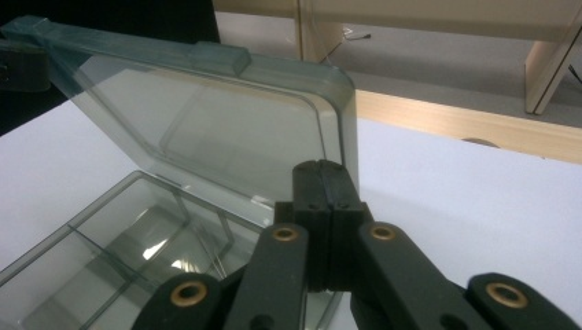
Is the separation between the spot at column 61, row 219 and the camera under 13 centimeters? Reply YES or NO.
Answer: NO
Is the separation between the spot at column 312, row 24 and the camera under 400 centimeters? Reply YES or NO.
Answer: YES
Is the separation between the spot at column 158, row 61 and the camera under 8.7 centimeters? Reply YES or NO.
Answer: NO
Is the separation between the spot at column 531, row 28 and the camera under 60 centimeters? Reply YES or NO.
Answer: NO
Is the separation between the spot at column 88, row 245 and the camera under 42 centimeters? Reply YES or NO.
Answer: YES
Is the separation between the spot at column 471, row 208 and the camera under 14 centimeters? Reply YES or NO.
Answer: NO
